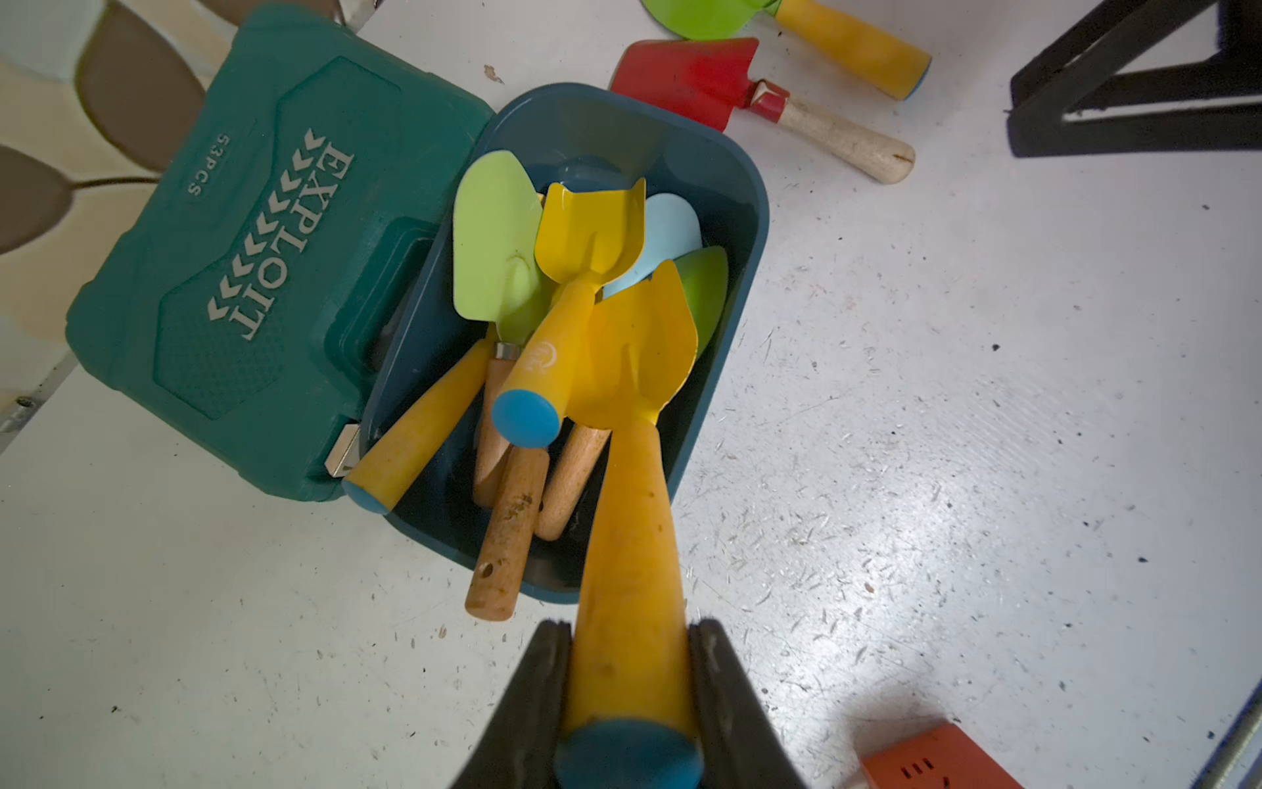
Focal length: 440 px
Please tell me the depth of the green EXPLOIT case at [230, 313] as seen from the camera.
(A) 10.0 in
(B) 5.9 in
A
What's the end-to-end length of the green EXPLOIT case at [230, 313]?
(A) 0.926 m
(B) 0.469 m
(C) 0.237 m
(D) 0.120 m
C
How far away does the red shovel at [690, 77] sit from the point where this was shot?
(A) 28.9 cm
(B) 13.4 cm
A
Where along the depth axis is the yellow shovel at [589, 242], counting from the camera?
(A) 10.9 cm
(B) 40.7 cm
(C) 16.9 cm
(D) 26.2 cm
D
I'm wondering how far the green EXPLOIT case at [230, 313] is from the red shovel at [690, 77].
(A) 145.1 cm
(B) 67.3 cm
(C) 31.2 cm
C
